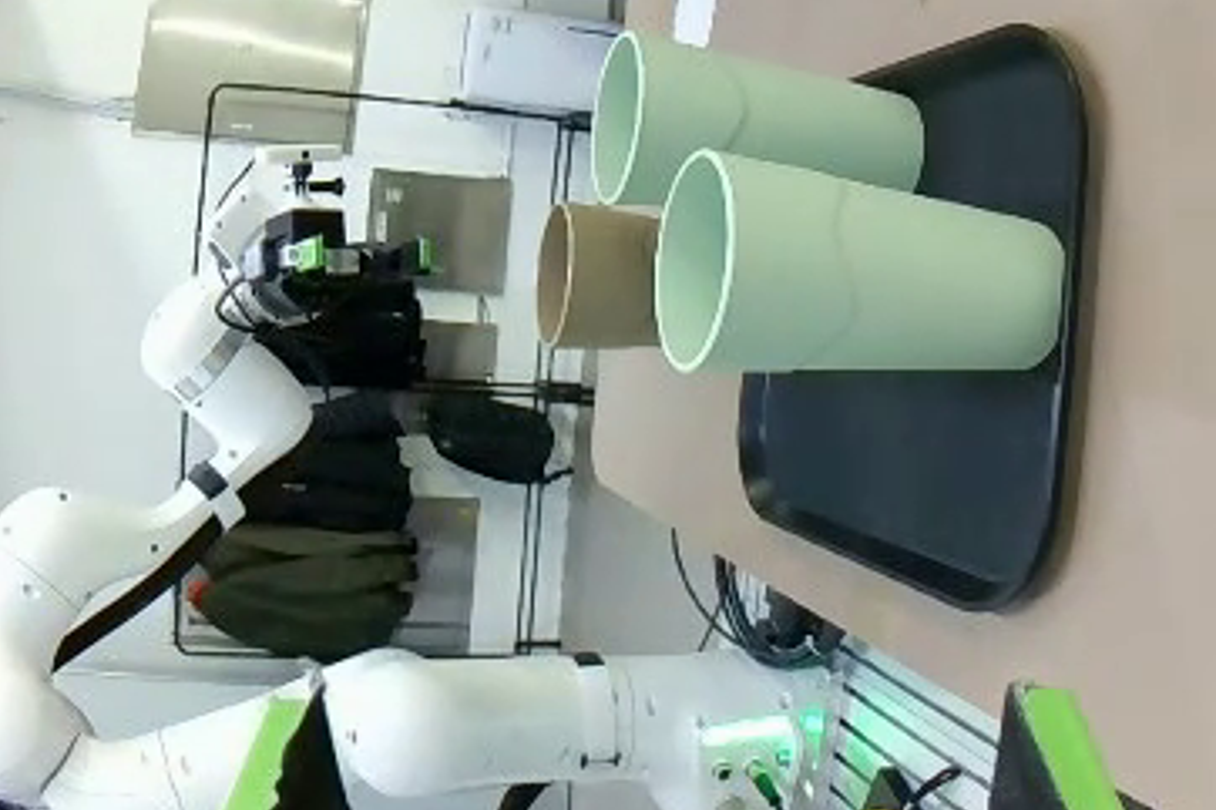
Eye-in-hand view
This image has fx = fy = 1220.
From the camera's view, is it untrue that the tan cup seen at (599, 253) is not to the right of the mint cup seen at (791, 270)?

no

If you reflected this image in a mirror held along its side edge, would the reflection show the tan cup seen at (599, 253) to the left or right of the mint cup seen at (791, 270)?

right

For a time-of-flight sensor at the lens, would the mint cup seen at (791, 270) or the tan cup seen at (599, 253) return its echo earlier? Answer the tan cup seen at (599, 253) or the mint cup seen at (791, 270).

the mint cup

